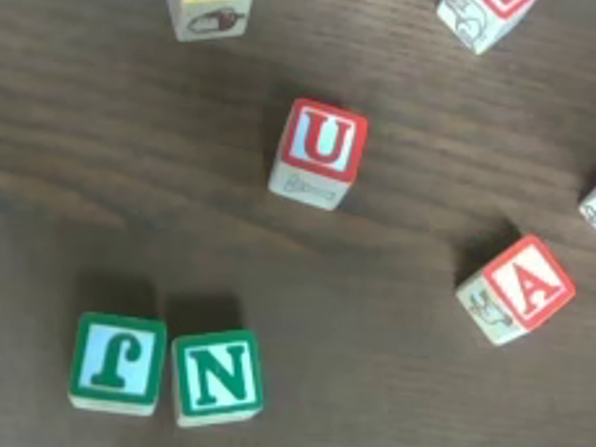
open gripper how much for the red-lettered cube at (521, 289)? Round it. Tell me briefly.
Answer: 4 cm, roughly.
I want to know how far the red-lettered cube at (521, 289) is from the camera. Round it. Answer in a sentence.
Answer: The red-lettered cube at (521, 289) sits about 33 cm away.
